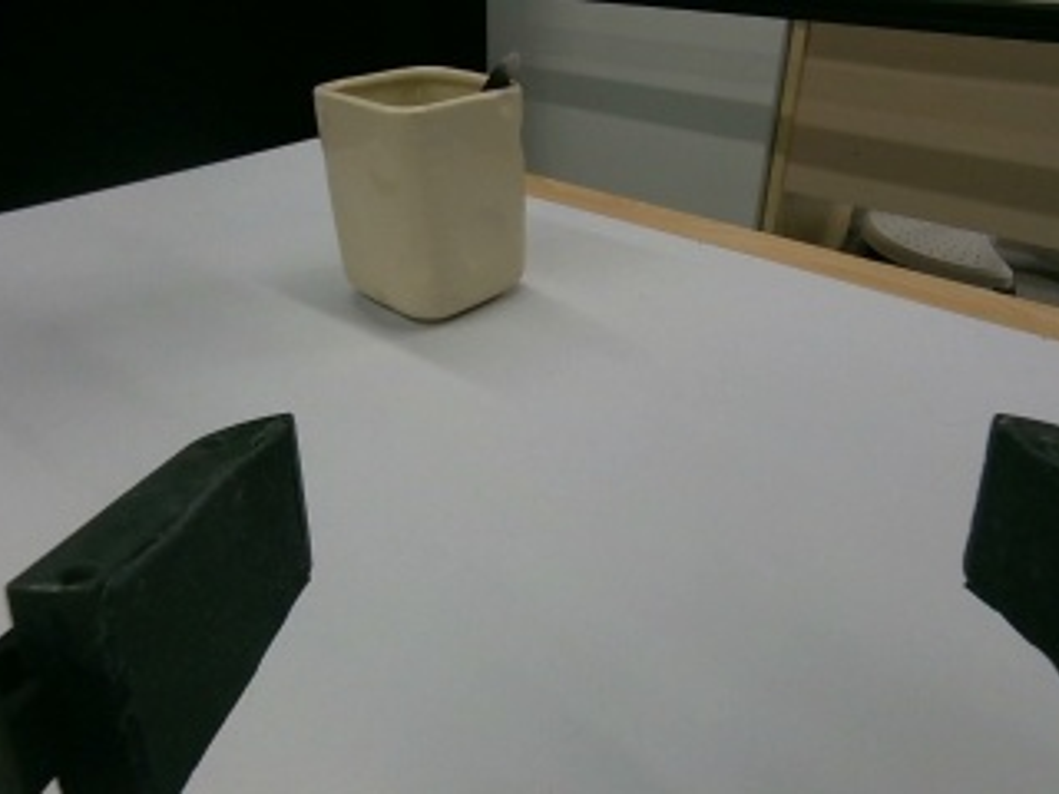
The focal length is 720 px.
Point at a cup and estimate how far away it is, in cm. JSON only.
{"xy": [418, 133], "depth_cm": 31.2}
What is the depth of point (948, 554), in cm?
24.0
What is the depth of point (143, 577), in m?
0.06
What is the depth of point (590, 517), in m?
0.25
